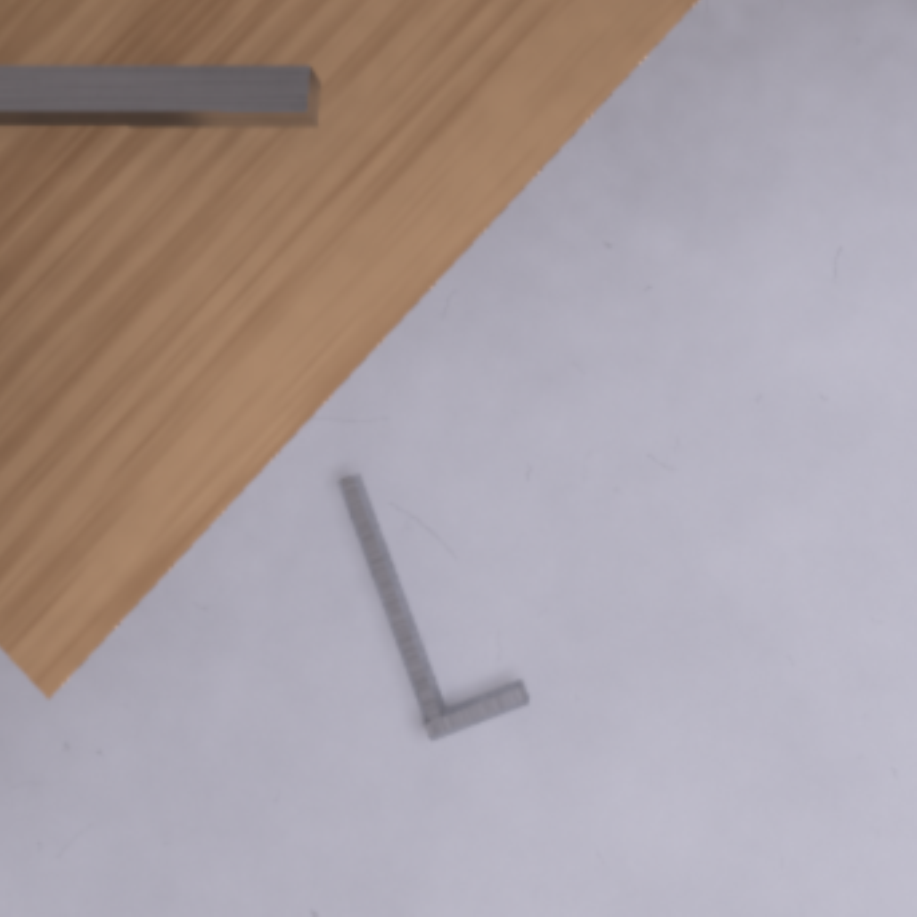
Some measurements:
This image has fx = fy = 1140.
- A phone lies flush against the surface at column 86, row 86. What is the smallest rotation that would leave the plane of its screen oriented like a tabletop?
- 0°
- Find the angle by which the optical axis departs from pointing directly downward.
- 9°
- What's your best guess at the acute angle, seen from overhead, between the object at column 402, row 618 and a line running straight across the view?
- 69°
